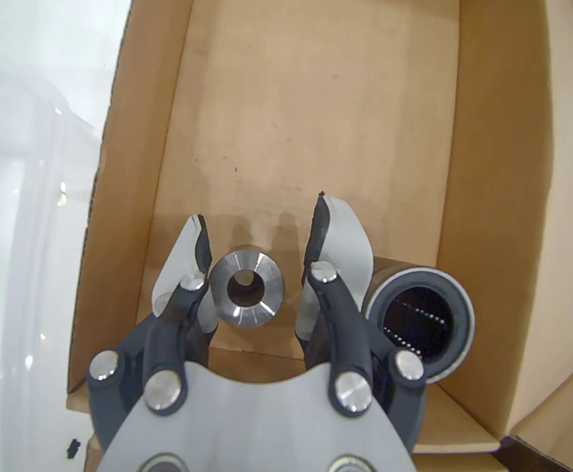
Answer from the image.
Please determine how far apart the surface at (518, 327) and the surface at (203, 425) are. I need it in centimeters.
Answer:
15.6 cm.
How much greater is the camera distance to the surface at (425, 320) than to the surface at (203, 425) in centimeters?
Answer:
7.1 cm.
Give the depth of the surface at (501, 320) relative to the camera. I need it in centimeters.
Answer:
14.0 cm.
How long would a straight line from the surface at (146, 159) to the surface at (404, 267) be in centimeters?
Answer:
14.9 cm.
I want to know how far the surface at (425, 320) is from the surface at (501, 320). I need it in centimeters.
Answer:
5.3 cm.
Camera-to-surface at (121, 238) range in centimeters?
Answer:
12.8 cm.
